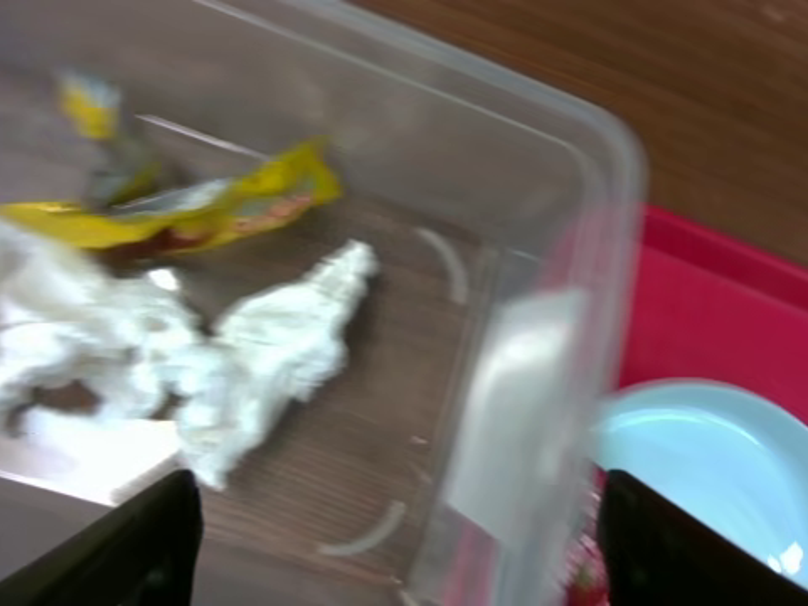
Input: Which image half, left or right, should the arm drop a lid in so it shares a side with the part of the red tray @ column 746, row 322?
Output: right
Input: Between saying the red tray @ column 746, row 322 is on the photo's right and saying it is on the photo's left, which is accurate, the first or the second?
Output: the first
